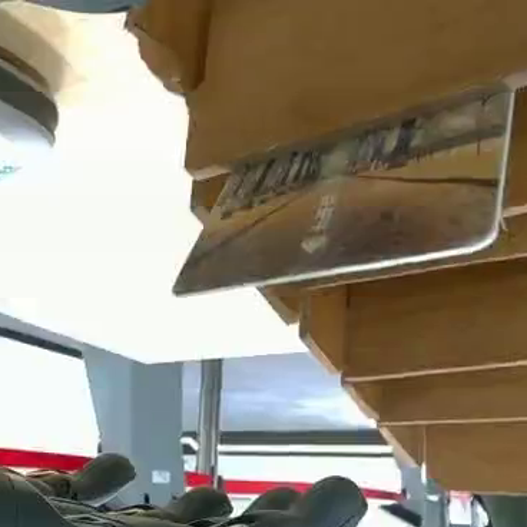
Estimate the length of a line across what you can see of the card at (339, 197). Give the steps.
Actual size ~ 5.3 cm
Edge pixels: (209, 221), (507, 166)
Size in pixels = sqrt((507 - 209)**2 + (221 - 166)**2) = 303 px
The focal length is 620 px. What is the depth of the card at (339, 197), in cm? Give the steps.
Depth = focal length * actual size / size in pixels = 620 * 5.3 / 303 = 10.8 cm
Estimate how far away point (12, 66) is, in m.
0.215
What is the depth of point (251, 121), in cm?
12.5
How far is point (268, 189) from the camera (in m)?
0.115
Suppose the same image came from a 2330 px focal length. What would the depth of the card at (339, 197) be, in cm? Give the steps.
Depth = focal length * actual size / size in pixels = 2330 * 5.3 / 303 = 40.8 cm
